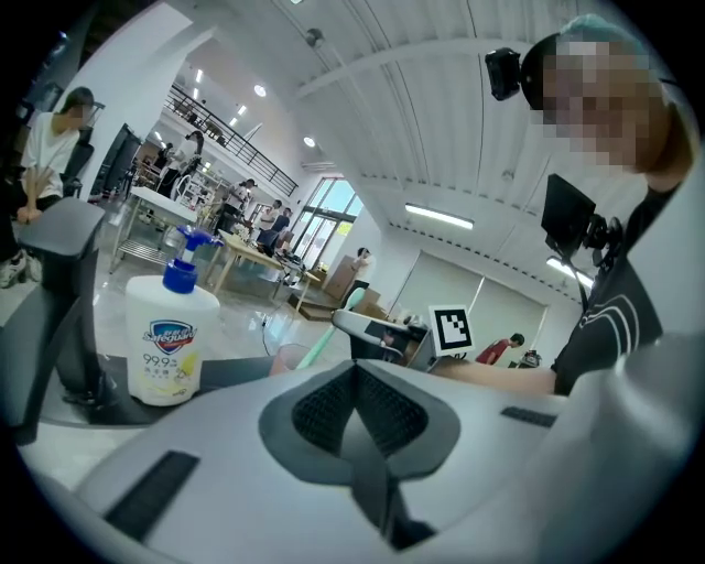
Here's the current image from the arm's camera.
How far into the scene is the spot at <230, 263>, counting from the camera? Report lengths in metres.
Roughly 1.36 m
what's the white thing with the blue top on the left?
a safeguard pump bottle
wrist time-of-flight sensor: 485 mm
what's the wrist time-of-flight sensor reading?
485 mm
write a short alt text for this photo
a fisheye view from a gripper in a bright, busy workshop, with a person wearing head-mounted gear close by on the right.
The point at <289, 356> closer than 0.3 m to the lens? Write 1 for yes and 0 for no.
1
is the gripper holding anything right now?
no, it doesn't look like there's anything held in its dark textured fingers.
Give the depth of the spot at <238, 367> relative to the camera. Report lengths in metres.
Roughly 0.23 m
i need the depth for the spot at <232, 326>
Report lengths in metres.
Roughly 1.35 m
